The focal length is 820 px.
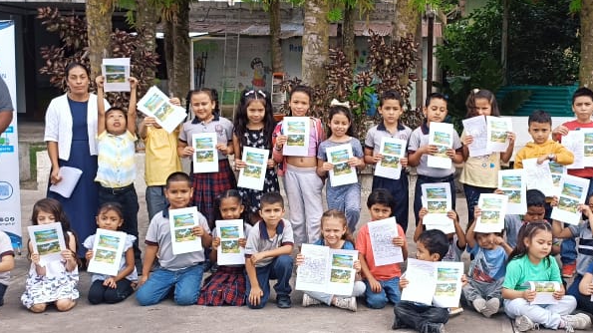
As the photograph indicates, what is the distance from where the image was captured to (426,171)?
6.13m

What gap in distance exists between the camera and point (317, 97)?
30.9ft

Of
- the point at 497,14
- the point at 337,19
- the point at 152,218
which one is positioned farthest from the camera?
the point at 497,14

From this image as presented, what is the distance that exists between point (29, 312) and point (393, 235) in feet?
8.01

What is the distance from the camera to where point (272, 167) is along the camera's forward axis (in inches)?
251

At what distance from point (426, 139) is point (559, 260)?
1.34 metres

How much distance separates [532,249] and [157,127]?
2.95 m

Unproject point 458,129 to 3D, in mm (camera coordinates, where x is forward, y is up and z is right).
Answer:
(11704, 542, 2344)

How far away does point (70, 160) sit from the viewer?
21.1 feet

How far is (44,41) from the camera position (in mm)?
22837

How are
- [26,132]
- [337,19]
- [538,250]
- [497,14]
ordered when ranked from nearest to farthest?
[538,250] → [337,19] → [497,14] → [26,132]

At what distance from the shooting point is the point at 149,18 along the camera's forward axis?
37.9 feet

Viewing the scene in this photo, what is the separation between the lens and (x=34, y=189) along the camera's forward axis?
35.8ft

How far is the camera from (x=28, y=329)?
528 centimetres

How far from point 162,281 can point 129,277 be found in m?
0.35

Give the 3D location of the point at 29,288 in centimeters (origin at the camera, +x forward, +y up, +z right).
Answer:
(570, -81, -174)

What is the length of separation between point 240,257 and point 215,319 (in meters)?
0.49

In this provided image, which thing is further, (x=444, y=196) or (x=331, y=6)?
(x=331, y=6)

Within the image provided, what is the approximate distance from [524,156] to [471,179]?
439mm

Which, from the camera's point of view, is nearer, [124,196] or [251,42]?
[124,196]

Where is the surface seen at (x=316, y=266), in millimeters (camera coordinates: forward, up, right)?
(5436, -659, 135)

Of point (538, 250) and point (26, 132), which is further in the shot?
point (26, 132)

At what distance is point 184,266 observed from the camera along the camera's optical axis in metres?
5.86
